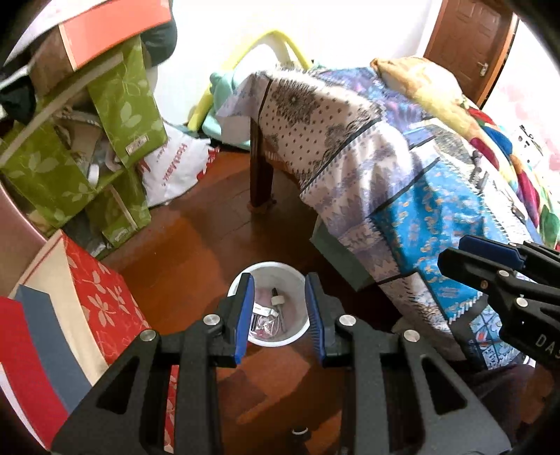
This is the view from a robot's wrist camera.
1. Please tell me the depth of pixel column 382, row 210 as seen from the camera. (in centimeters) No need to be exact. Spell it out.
thirty-one centimetres
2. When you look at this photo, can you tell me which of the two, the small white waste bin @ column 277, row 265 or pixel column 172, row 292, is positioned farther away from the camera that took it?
pixel column 172, row 292
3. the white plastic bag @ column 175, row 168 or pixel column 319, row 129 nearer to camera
pixel column 319, row 129
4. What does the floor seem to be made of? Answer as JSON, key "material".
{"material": "wood"}
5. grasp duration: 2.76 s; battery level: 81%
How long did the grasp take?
2.76 s
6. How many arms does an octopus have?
Eight
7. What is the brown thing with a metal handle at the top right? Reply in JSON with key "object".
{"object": "door"}
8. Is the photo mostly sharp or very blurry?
Mostly sharp
